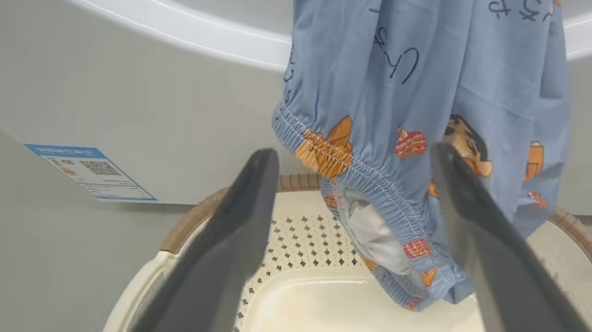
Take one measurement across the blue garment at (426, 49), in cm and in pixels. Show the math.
True size ~ 12.8 cm
Endpoints: (292, 38), (565, 62)
Size in pixels = sqrt((565 - 292)**2 + (62 - 38)**2) = 274 px
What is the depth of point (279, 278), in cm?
34.6
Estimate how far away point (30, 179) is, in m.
0.438
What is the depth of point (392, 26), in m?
0.160
